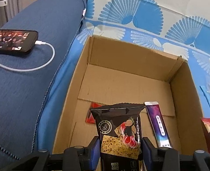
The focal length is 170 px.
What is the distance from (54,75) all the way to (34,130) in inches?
6.14

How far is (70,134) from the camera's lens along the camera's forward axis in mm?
340

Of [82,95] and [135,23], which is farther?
[135,23]

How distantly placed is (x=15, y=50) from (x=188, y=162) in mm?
328

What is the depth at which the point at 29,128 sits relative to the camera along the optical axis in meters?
0.301

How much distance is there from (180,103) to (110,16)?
1.473 ft

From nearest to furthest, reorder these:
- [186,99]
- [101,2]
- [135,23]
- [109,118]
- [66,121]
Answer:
[109,118]
[66,121]
[186,99]
[101,2]
[135,23]

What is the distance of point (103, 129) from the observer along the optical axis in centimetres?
14.4

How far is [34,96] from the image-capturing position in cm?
31.8

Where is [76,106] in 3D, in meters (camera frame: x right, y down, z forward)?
(-0.068, 0.048, 0.390)

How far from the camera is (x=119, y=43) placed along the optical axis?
42.7cm

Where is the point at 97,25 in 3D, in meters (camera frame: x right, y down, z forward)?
(-0.035, -0.253, 0.668)

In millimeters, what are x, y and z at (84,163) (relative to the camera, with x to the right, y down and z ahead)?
(-13, 47, 92)

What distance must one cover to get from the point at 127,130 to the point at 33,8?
0.474m

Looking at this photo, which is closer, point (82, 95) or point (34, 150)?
point (34, 150)

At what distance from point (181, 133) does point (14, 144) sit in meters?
0.374

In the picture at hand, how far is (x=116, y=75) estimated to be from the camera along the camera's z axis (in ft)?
1.576

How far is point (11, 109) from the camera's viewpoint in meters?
0.252

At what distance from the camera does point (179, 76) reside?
446 millimetres

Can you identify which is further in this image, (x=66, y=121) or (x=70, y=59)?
(x=70, y=59)

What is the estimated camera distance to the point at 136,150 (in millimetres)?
132

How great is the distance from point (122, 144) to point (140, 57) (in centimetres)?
35.1

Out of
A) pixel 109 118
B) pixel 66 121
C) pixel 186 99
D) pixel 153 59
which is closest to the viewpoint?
pixel 109 118
